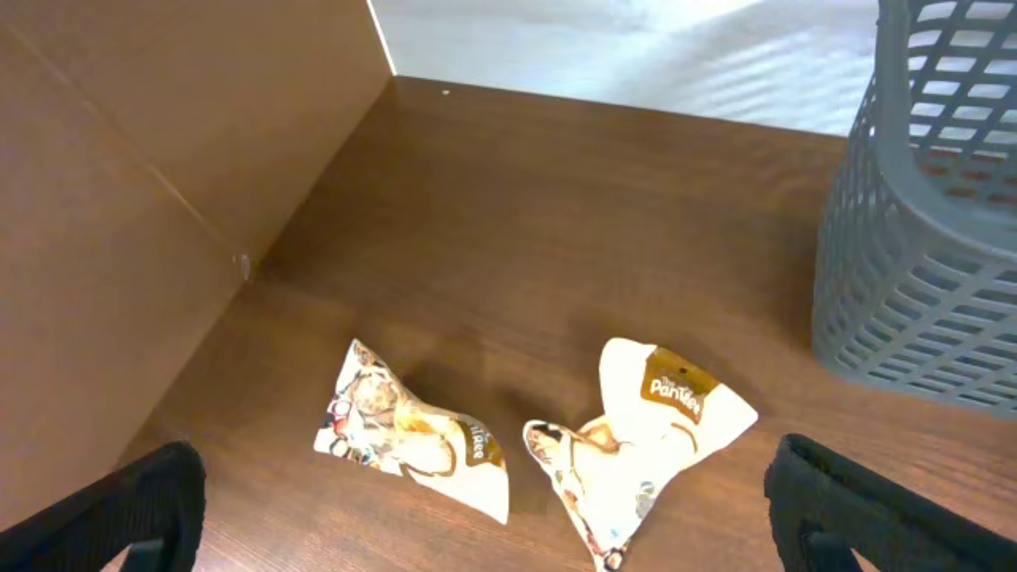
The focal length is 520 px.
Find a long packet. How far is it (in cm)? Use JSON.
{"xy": [410, 439], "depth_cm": 48.6}
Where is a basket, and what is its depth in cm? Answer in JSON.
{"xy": [916, 262], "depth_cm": 31.3}
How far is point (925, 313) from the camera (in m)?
0.35
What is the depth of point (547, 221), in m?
0.66
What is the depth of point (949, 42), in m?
0.47
